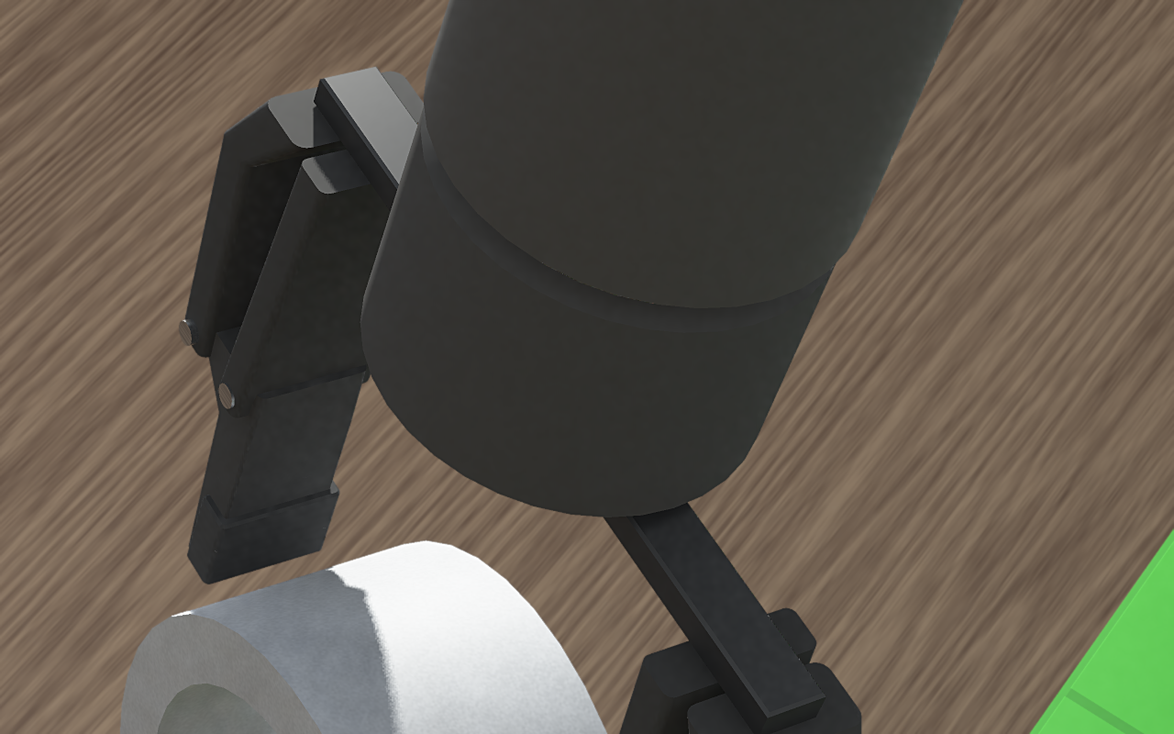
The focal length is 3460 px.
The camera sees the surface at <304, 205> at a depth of fifty-five centimetres.
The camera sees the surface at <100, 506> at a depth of one hundred sixty-five centimetres.
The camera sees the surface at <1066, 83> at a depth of one hundred ninety-one centimetres.
